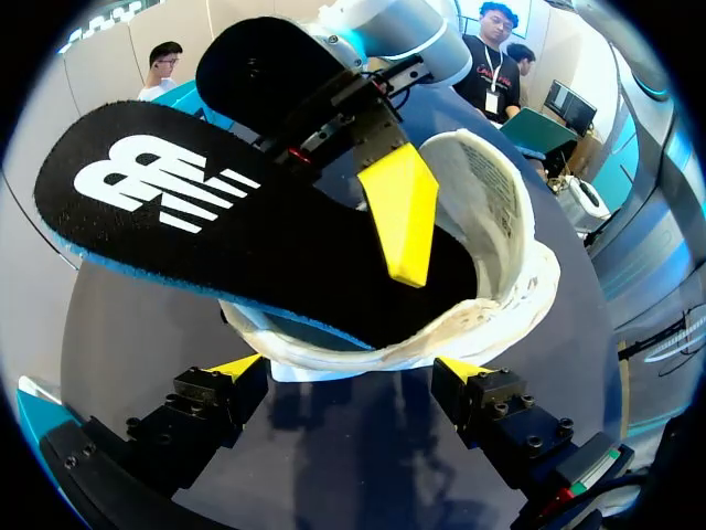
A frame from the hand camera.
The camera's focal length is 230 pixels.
How much farther from the camera is the point at (x=424, y=99) than the point at (x=414, y=380)? Reply in plain English.

Along the depth axis, the point at (x=424, y=99) lies beyond the point at (x=414, y=380) by 301 mm.

Give me the depth of the point at (x=196, y=315). Reply in plain English.

Seen from the camera, the point at (x=196, y=315) lies at a depth of 200 mm.

Could you estimate how far the point at (x=191, y=112) is from the camera? Reply in plain English.

The point at (x=191, y=112) appears at a camera distance of 249 mm.

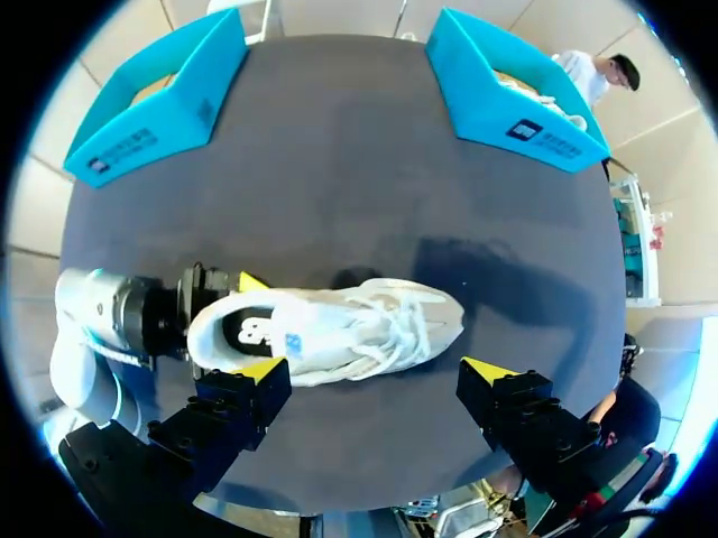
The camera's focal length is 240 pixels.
How much farther from the camera is the point at (x=469, y=219) than the point at (x=373, y=432)? Reply in plain English.

Along the depth axis, the point at (x=469, y=219) lies beyond the point at (x=373, y=432) by 46 mm.

Give me the depth of the point at (x=385, y=364). Reply in plain English.

Seen from the camera, the point at (x=385, y=364) lies at a depth of 198 mm.

Could you estimate how far the point at (x=367, y=476) is from the camera? Reply in plain English.

The point at (x=367, y=476) appears at a camera distance of 270 mm.

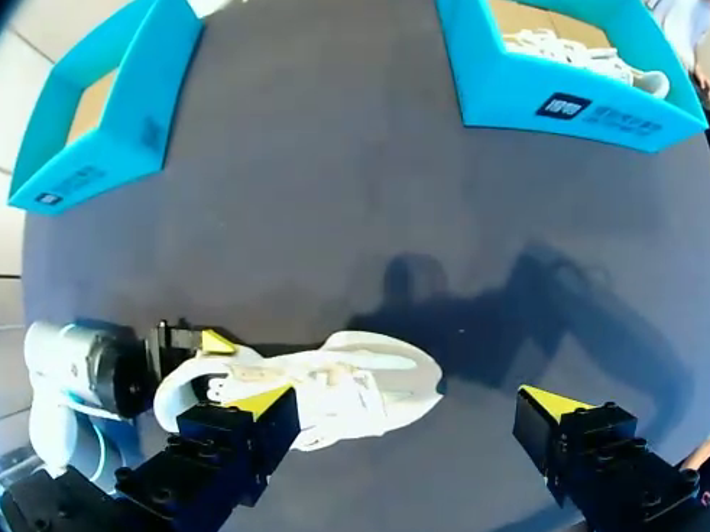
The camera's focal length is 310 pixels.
Give me the depth of the point at (x=634, y=178). Reply in plain English.

Seen from the camera, the point at (x=634, y=178) lies at a depth of 305 mm.

Could you estimate how far the point at (x=294, y=282) is from the camera? Reply in plain English.

The point at (x=294, y=282) appears at a camera distance of 333 mm.

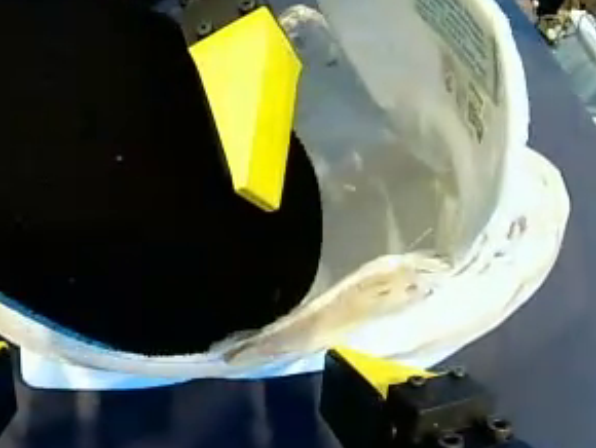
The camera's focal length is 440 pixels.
Give me the depth of the point at (x=40, y=436). Reply in plain English.

Seen from the camera, the point at (x=40, y=436) lies at a depth of 149 mm.

Could you estimate how far the point at (x=262, y=31) is from the camera? Reply in plain English.

The point at (x=262, y=31) appears at a camera distance of 94 mm.

